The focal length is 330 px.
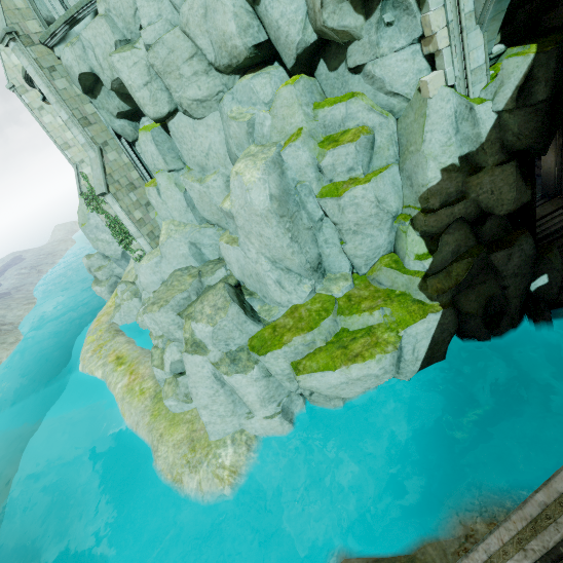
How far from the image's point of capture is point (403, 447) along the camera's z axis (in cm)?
1022

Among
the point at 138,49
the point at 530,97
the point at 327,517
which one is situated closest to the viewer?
the point at 530,97

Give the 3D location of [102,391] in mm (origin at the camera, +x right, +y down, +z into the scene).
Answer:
(-11249, 6951, 20226)

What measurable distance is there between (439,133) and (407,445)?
365 inches

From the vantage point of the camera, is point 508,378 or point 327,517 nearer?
point 327,517

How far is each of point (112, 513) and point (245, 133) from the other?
623 inches

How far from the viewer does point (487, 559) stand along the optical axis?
15.7 ft

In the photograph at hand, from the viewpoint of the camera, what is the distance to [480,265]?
33.5 ft

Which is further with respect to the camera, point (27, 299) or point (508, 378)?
point (27, 299)

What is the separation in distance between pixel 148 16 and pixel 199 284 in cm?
949

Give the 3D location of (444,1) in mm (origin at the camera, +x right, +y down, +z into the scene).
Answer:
(3776, -6485, 7926)

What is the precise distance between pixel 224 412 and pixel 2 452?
24.2 m

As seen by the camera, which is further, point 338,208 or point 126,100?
point 126,100

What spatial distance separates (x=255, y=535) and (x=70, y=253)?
225ft

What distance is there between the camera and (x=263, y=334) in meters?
11.4

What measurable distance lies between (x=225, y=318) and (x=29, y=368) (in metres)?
30.5

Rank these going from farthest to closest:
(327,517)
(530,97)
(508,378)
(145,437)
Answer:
1. (145,437)
2. (508,378)
3. (327,517)
4. (530,97)

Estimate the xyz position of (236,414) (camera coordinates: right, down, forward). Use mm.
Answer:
(-1676, 4987, 12089)

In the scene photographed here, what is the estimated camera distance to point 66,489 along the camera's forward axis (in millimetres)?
16236

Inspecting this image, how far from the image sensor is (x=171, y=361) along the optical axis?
14.6m

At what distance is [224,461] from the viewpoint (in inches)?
453

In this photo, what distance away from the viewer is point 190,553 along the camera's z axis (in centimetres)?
1017

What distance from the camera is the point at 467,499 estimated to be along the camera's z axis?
8289 millimetres
